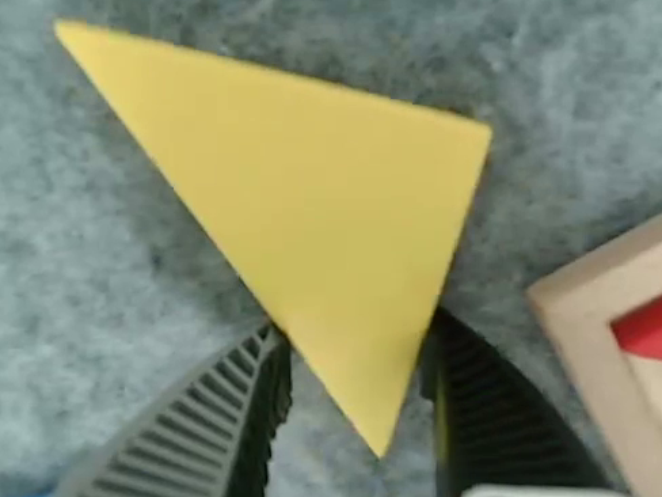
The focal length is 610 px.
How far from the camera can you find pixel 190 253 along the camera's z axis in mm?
128

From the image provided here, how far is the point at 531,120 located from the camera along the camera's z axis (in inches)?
4.49

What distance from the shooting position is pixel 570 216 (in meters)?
0.121

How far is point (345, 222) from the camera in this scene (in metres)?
0.112

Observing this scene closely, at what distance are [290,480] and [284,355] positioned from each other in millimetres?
49

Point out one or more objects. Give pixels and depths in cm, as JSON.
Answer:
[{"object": "gripped triangle", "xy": [301, 204], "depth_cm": 11.2}]

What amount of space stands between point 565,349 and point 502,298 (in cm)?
1.7

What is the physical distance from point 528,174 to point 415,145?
28 millimetres

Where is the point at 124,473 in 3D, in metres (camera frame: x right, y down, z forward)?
(-0.028, 0.030, 0.085)

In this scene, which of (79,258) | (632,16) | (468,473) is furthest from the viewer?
(79,258)

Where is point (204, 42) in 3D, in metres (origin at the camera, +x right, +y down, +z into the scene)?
(-0.023, -0.037, 0.112)

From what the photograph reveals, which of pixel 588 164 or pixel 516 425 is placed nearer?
pixel 516 425

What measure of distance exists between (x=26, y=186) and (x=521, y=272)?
0.101 meters

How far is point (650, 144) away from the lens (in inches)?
4.50

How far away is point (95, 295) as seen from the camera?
133mm

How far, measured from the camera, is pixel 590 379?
0.393 feet

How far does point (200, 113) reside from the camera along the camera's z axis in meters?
0.106

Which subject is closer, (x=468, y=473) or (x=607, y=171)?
(x=468, y=473)
